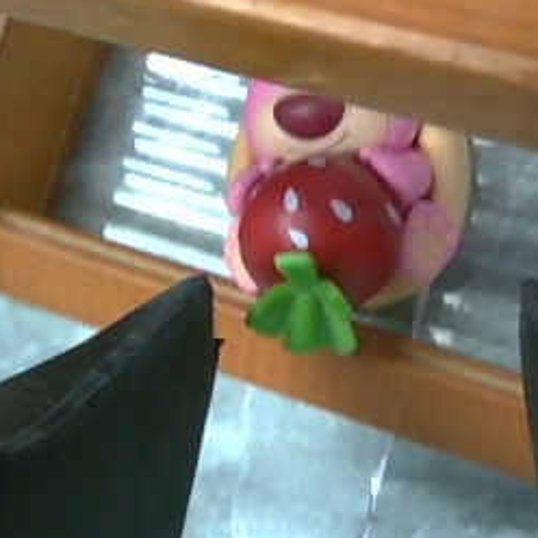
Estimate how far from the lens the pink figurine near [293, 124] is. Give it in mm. 166 millimetres
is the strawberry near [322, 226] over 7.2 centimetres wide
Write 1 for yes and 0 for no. 0
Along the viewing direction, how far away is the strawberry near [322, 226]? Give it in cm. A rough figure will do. 15 centimetres
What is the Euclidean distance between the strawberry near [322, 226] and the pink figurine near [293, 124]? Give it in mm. 25 millimetres
